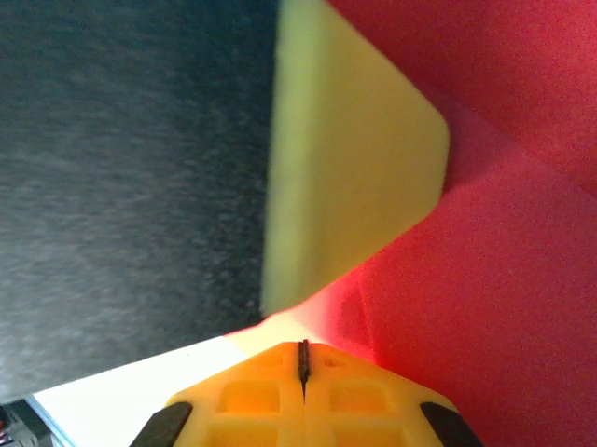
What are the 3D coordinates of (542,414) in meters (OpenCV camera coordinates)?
(0.050, 0.039, 0.075)

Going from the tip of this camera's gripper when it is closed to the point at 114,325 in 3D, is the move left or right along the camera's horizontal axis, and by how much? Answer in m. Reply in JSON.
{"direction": "left", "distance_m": 0.021}

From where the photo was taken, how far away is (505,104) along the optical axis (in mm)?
62

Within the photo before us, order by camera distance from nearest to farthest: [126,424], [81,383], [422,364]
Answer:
[422,364], [126,424], [81,383]

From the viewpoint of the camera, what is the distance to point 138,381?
18.0cm

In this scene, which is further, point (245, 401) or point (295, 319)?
point (295, 319)

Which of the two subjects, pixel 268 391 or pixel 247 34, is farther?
pixel 268 391

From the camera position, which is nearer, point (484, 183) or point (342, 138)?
point (342, 138)

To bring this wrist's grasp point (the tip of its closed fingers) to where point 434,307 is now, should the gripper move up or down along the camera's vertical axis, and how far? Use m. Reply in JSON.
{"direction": "up", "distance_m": 0.017}

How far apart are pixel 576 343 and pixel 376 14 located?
0.238 feet

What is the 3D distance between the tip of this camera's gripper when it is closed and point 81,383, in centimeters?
20.6

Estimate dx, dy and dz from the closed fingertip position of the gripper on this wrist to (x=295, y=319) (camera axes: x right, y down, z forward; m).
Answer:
(-0.003, -0.007, 0.014)

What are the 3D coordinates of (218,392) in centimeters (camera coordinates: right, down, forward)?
(-1.5, 3.0, 6.6)

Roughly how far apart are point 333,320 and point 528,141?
6.2cm

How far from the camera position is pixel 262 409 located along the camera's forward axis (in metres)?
0.07

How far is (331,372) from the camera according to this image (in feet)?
0.24

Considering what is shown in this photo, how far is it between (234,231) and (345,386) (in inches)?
1.82

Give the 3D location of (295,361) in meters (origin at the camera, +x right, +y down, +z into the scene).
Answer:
(-0.001, 0.029, 0.078)

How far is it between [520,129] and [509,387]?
5.4 cm

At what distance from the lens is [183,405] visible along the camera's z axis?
6.2 cm

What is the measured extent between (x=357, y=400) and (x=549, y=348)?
0.127 ft

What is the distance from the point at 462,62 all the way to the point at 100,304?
0.220 feet

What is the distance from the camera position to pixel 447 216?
0.07 m

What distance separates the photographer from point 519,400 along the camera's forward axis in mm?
77

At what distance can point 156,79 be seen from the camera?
0.03 m

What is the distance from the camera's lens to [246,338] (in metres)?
0.12

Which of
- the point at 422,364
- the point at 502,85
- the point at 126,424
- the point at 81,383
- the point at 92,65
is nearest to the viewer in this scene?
the point at 92,65
